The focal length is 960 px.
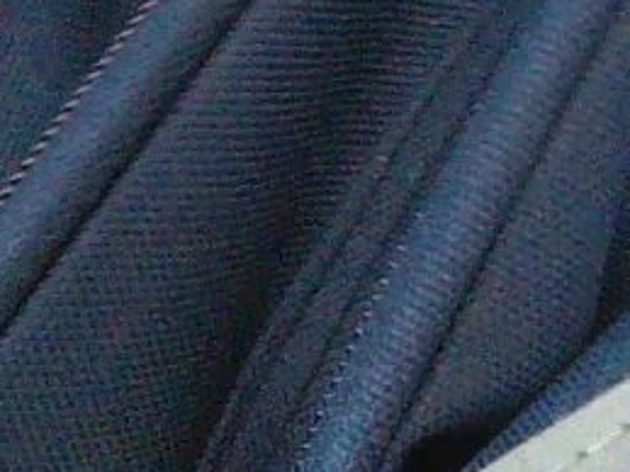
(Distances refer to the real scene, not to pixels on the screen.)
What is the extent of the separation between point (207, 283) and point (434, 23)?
0.04m

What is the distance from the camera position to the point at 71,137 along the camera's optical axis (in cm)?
9.1

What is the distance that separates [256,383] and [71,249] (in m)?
0.02

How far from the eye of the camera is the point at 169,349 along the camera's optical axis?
0.10 m

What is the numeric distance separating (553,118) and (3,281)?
5.4 cm

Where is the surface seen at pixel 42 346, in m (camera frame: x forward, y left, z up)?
(0.091, 0.026, -0.011)

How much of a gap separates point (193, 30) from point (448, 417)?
4.3 cm

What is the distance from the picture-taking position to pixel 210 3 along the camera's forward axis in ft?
0.30

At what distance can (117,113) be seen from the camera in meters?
0.09

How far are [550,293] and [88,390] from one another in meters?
0.04

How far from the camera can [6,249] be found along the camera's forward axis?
90 mm

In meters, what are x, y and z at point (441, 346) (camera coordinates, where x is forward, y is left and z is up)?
(0.084, -0.011, -0.010)

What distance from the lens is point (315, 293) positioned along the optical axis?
9.7 centimetres

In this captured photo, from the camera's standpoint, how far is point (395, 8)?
3.80 inches

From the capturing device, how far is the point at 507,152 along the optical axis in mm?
86

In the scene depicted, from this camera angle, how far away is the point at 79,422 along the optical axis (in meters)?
0.09

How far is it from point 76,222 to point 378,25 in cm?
3.6

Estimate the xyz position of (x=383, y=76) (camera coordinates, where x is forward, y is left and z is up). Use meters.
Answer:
(0.097, -0.007, 0.016)
